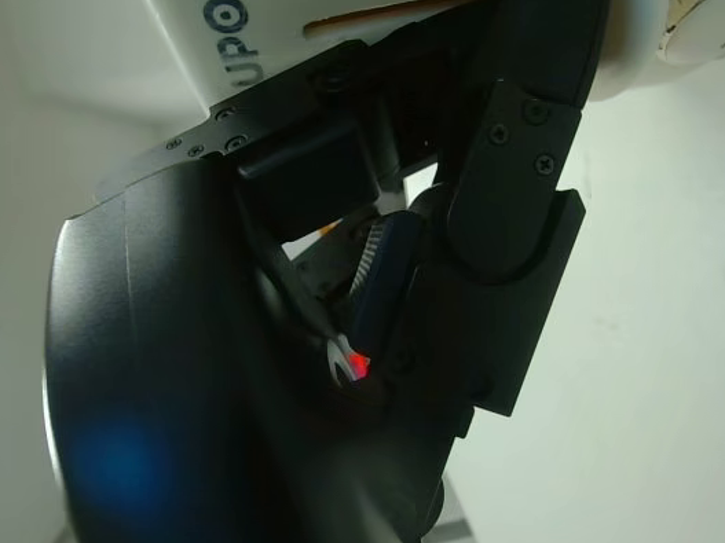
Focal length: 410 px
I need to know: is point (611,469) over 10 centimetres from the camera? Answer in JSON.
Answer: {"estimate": true}
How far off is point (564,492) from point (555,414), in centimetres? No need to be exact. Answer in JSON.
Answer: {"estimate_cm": 5}
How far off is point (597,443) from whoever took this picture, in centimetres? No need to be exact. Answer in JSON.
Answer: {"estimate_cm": 22}
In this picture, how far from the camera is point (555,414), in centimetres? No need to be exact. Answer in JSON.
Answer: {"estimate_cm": 25}
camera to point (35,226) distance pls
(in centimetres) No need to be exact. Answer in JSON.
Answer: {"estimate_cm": 102}
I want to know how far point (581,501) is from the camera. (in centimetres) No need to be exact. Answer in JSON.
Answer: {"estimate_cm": 24}
